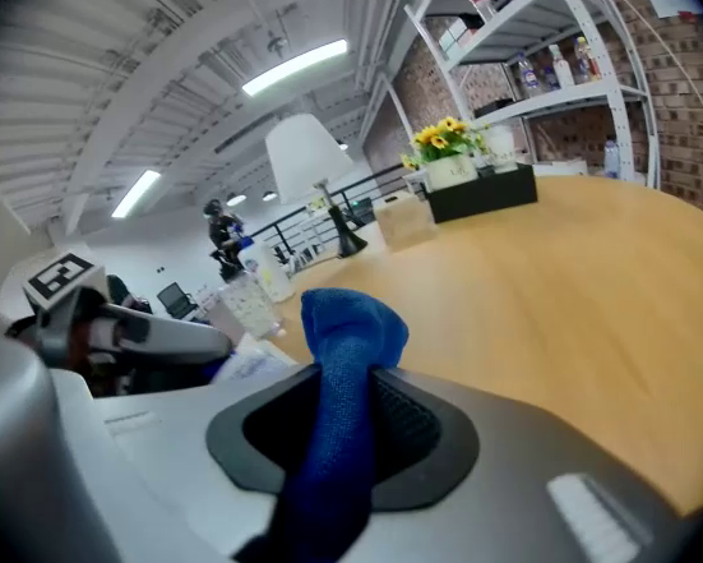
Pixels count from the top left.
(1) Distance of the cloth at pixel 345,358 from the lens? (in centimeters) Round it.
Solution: 9 centimeters
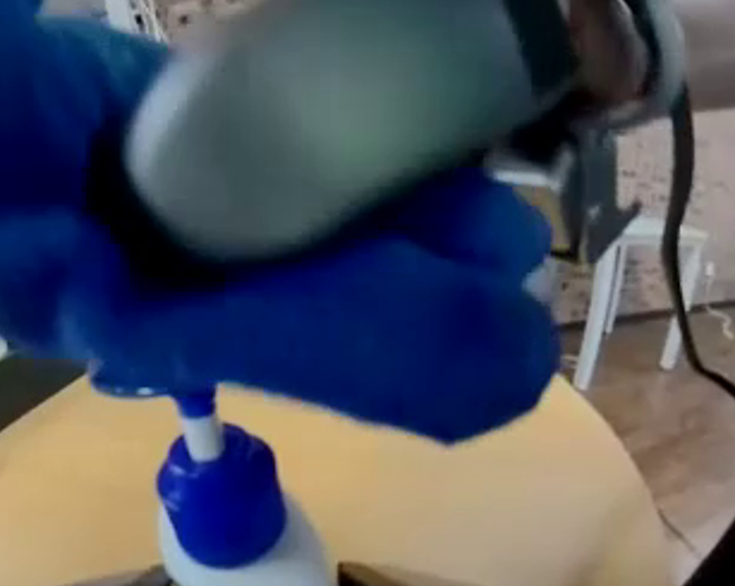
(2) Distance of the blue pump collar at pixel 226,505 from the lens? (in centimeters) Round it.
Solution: 5 centimeters
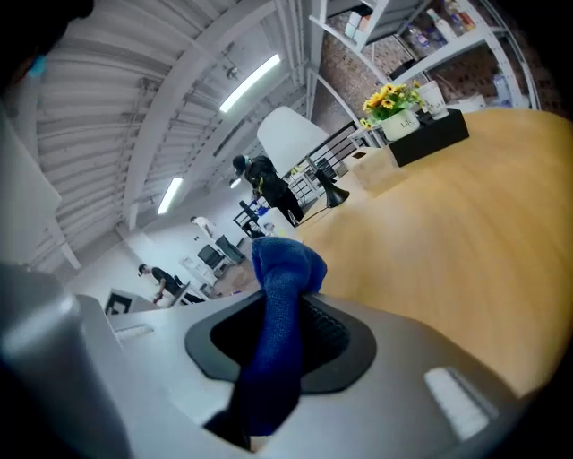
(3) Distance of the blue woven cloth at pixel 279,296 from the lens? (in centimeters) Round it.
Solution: 9 centimeters
